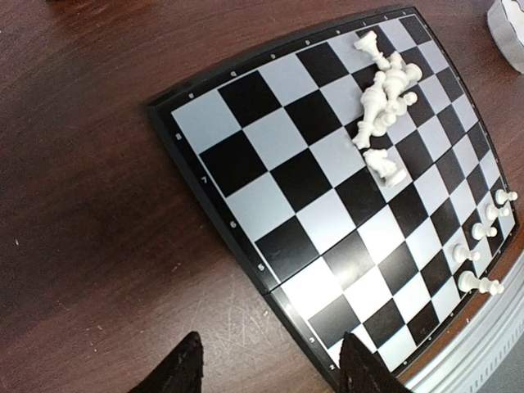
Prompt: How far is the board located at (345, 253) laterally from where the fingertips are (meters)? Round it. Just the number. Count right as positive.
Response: 0.05

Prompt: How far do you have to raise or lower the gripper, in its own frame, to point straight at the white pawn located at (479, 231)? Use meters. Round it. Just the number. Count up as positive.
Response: -0.02

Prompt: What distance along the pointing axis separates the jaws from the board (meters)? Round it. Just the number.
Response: 0.09

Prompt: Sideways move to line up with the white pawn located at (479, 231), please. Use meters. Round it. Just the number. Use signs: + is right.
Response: 0.19

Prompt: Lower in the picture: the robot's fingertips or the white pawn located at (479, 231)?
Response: the robot's fingertips

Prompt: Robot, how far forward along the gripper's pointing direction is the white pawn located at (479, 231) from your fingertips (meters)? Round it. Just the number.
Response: 0.11

